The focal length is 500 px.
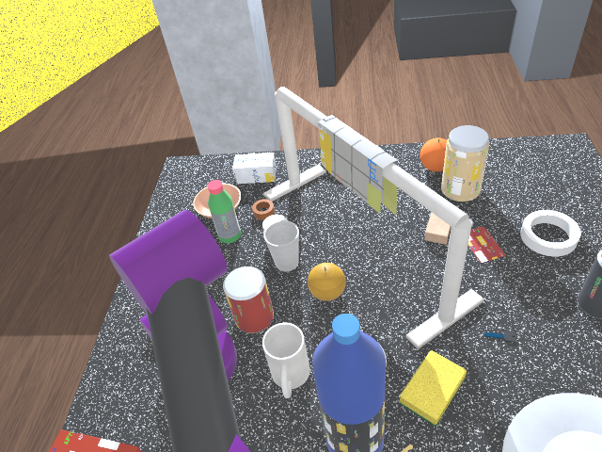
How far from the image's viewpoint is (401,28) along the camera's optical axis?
2.633 m

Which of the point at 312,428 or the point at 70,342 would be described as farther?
the point at 70,342

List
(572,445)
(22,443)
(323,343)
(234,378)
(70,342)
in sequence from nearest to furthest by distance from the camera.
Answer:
(323,343) < (572,445) < (234,378) < (22,443) < (70,342)

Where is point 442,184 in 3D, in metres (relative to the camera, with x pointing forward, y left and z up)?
(1.107, -0.313, 0.093)

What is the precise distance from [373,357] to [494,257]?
508mm

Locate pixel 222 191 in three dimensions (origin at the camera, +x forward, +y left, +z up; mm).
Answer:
(1008, 158, 69)

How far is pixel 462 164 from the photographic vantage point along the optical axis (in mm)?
1020

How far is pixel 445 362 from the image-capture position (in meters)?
0.807

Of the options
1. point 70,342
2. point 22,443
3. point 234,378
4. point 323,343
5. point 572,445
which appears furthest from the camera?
point 70,342

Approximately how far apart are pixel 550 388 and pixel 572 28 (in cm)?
207.1

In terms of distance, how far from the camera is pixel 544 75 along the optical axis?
8.052 feet

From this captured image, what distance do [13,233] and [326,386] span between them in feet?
6.460

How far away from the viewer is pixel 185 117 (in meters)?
2.593

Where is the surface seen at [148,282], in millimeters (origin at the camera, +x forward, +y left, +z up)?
(542, 166, -61)

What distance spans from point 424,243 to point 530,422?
0.391 m

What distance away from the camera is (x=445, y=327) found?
2.861 feet

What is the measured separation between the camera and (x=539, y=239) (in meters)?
0.968

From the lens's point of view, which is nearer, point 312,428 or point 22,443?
point 312,428

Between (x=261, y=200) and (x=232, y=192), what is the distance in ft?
0.251

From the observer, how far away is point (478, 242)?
1.010m

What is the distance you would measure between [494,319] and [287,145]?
0.550 meters

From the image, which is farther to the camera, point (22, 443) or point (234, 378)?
point (22, 443)

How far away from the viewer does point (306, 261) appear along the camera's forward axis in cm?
102.6
